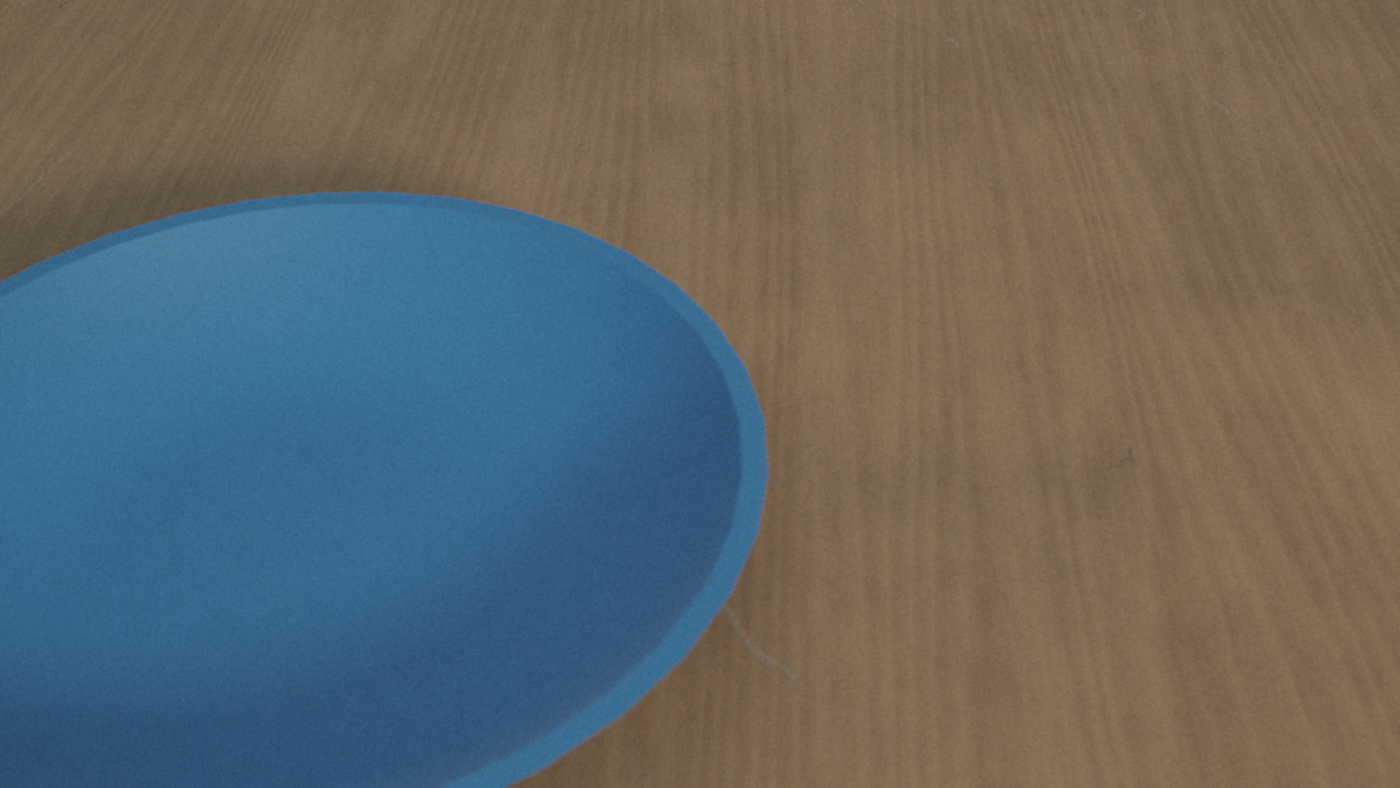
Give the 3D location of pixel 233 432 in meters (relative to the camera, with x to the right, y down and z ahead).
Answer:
(-0.062, 0.005, 0.220)

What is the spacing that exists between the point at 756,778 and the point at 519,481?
53mm

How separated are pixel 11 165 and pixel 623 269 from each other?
124 millimetres

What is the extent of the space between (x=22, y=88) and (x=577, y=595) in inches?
6.67

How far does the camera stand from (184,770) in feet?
0.58

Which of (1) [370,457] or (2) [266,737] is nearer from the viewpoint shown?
(2) [266,737]

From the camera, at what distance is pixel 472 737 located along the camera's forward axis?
178 mm

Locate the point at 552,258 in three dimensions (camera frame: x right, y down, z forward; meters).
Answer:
(-0.020, -0.018, 0.226)

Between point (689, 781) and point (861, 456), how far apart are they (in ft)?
0.19

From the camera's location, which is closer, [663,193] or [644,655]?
[644,655]

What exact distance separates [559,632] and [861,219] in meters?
0.10

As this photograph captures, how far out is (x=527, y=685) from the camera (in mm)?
185

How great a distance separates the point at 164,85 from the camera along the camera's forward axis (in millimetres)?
301

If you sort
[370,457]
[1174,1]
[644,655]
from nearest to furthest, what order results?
[644,655]
[370,457]
[1174,1]

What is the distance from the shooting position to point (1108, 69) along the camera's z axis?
305mm

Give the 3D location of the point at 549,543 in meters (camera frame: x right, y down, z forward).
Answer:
(-0.019, 0.018, 0.204)

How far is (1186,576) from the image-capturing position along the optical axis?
205mm

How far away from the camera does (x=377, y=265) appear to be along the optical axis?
232mm

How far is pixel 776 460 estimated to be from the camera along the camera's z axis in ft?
0.73

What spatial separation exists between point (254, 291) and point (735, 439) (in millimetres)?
78

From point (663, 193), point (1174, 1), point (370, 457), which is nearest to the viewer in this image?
point (370, 457)

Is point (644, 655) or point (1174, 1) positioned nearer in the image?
point (644, 655)

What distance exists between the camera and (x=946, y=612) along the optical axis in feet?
0.66
